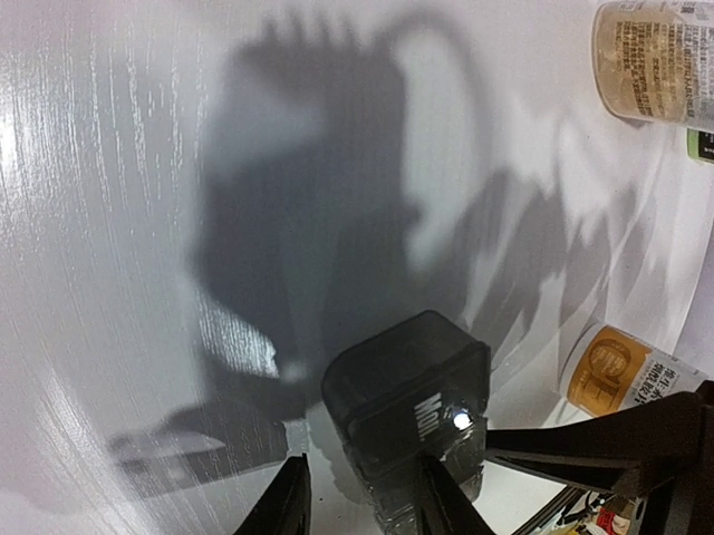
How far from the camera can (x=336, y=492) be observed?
112 mm

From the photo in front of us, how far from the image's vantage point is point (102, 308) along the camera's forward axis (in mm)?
60

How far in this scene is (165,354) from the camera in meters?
0.070

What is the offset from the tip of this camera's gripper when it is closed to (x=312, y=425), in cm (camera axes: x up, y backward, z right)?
(1.2, -0.4, -1.2)

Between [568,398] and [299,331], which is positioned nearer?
[299,331]

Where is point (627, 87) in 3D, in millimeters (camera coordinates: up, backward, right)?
(64, -99, 98)

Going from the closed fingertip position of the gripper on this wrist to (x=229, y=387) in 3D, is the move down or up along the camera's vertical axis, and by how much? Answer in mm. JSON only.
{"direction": "up", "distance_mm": 28}

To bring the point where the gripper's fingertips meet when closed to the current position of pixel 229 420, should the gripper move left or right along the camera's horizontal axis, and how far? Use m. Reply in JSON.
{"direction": "left", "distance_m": 0.030}

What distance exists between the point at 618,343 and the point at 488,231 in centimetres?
12.1

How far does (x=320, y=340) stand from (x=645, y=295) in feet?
0.875

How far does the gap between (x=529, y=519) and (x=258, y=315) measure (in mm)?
374

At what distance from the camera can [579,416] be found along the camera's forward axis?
228mm

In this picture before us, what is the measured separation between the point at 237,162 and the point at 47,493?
92mm

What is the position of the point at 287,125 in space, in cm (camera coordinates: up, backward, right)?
(2.7, -6.7, -1.1)

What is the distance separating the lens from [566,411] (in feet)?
0.668

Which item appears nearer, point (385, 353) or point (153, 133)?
point (153, 133)

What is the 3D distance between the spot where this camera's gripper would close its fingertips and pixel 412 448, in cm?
1.9

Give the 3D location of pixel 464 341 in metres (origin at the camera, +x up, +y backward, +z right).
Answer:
(-0.017, -0.086, 0.027)

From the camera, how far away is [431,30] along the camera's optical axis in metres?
0.074

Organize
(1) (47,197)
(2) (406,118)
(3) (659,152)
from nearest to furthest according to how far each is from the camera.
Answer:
(1) (47,197) < (2) (406,118) < (3) (659,152)

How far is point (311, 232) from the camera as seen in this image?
0.077m

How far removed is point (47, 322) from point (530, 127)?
13.0 centimetres

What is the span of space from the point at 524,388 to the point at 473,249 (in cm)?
9.0

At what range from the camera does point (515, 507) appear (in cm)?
23.8

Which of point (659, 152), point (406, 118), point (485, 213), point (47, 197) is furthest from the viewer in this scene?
point (659, 152)

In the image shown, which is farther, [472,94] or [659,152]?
[659,152]

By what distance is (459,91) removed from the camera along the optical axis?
83 millimetres
